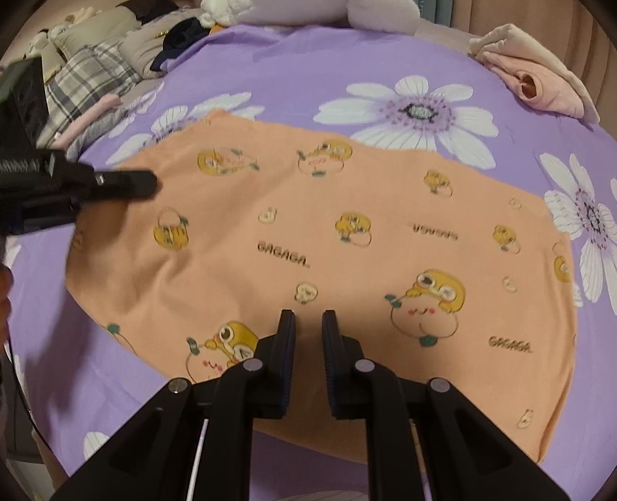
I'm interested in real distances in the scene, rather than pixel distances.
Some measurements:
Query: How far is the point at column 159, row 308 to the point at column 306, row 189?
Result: 130 millimetres
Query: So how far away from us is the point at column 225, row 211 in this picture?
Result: 162 millimetres
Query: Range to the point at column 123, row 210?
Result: 123 millimetres
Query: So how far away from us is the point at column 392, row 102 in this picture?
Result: 272 millimetres
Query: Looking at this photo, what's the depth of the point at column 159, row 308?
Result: 126 millimetres
